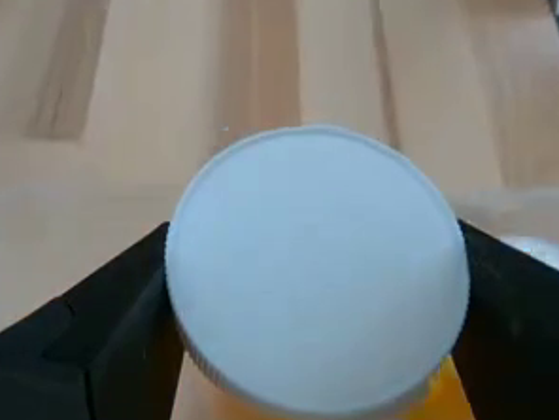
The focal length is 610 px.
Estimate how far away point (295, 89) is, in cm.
27.6
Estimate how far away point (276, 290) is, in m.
0.084
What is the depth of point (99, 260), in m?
0.221
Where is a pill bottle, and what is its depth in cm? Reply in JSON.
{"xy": [316, 273], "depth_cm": 8.5}
